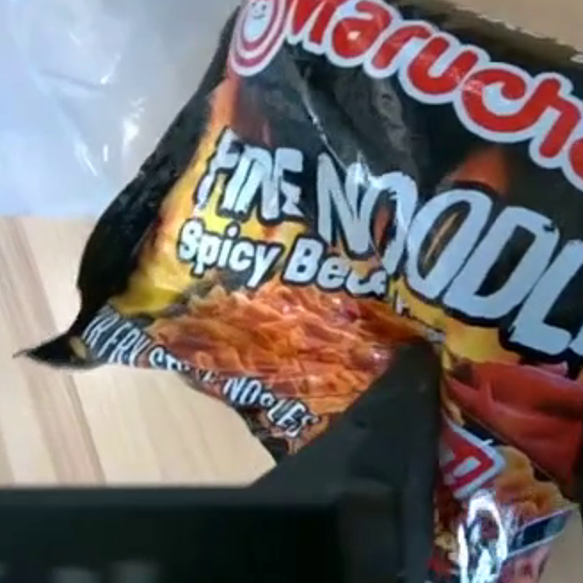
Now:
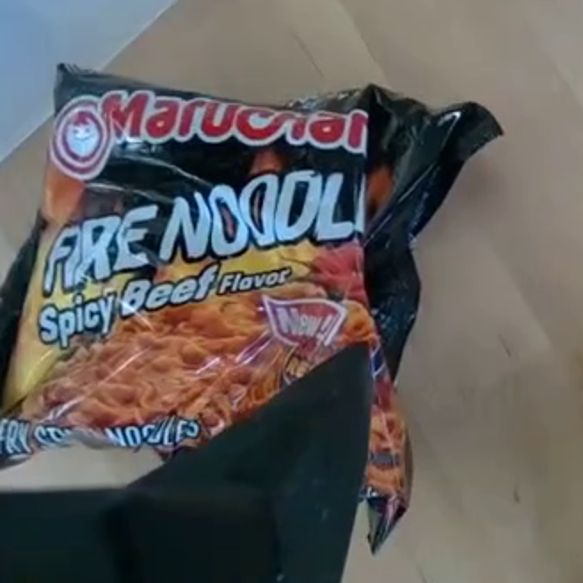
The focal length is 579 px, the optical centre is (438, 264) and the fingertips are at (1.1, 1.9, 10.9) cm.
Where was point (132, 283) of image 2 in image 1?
[302, 241]
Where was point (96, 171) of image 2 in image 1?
[255, 69]
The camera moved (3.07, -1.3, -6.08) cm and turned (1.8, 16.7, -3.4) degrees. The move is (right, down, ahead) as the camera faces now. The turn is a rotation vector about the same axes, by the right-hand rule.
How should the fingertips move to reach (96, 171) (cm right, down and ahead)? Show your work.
In image 1: (255, 69)
Lens distortion: small
Without the rotation = (255, 69) rotated by (-1.8, -16.7, 3.4) degrees = (62, 45)
Disparity in y = 45 - 171 = -126 px
Pixels from centre = 45 - 264 = -219 px
Depth = (focal length * move down - pixels from centre * move ahead) / disparity = (579 * (-1.3) - (-219) * (-6.08)) / (-126) = (-752.7 - 1331.52) / (-126) = -2084.22 / (-126) = 16.5 cm
Right of the camera = (x - centre x) * depth / focal length = (96 - 438) * 16.5 / 579 = -9.7 cm
Down from the camera = (y - centre y) * depth / focal length = (171 - 264) * 16.5 / 579 = -2.7 cm
Offset = (right, down, depth) - fingertips = (-9.7, -2.7, 16.5) - (1.1, 1.9, 10.9) = (-10.8, -4.6, 5.6) cm
Between the fingers? no
